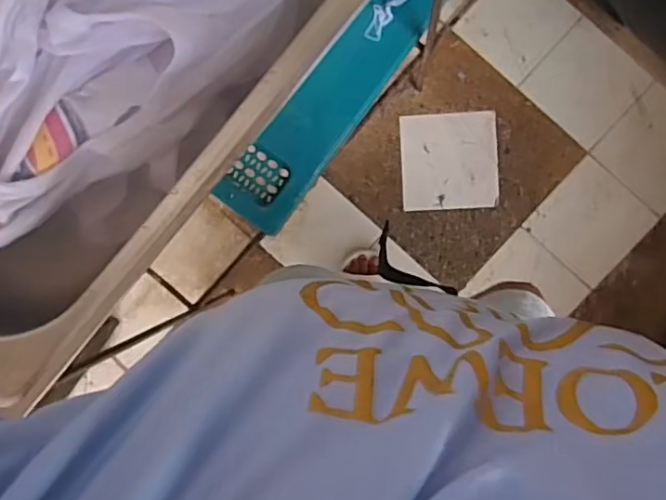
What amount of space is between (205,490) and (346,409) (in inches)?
2.20

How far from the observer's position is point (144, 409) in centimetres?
19.2

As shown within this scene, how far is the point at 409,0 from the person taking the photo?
97.8 cm

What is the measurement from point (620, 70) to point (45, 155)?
3.688 ft

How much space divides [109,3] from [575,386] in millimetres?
468

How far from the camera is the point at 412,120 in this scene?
4.120 feet

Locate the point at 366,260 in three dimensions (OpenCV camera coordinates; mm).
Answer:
(69, 22, 1267)

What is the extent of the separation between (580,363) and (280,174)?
0.817 metres

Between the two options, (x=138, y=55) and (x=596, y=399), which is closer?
(x=596, y=399)

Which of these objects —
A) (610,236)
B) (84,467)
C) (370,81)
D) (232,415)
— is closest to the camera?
(84,467)

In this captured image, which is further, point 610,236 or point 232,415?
point 610,236

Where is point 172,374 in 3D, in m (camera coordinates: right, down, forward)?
(-0.055, 0.042, 0.210)

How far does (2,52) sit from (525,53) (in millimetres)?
1030

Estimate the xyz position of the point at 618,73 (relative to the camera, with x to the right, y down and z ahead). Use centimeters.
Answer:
(57.3, -35.4, 123.2)

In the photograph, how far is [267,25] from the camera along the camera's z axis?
51.8 centimetres

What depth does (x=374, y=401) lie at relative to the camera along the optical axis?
21.4 centimetres

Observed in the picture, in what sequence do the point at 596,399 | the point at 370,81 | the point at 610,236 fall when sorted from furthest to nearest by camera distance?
the point at 610,236, the point at 370,81, the point at 596,399

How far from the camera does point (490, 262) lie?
4.145ft

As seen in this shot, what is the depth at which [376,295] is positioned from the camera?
286 mm

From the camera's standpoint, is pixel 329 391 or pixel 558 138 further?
pixel 558 138

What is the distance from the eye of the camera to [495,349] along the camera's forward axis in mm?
231

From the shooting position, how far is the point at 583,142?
1262mm

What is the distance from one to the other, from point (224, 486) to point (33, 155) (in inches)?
16.67
